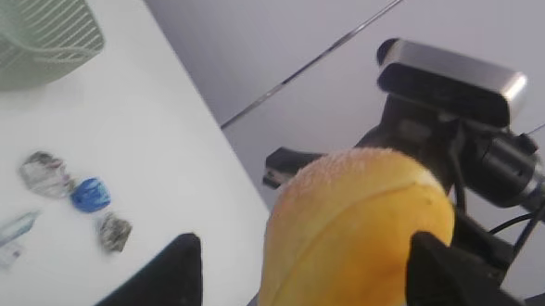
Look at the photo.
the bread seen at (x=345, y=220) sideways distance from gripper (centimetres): 1.2 right
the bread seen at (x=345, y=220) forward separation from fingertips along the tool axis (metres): 0.016
